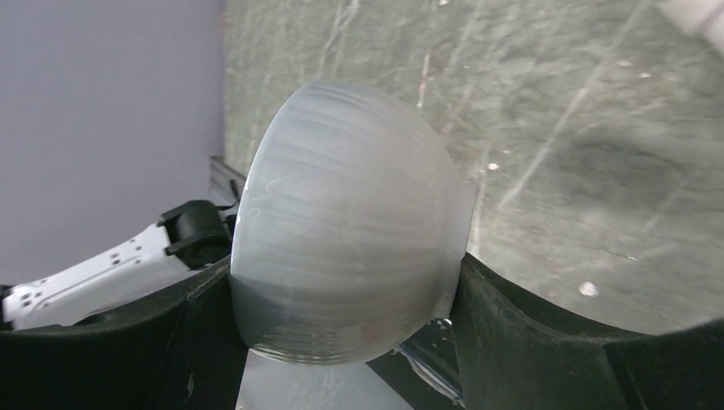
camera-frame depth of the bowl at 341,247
The depth is 0.104 metres.
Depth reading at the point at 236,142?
Maybe 0.682 metres.
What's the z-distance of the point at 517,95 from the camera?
It's about 0.263 metres away.
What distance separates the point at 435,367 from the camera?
The camera is 0.351 metres from the point at 435,367.
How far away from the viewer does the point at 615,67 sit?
The camera is 0.215 metres from the point at 615,67.
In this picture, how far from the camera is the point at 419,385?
Roughly 0.366 metres.
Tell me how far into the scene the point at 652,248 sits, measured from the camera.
About 0.211 metres from the camera.
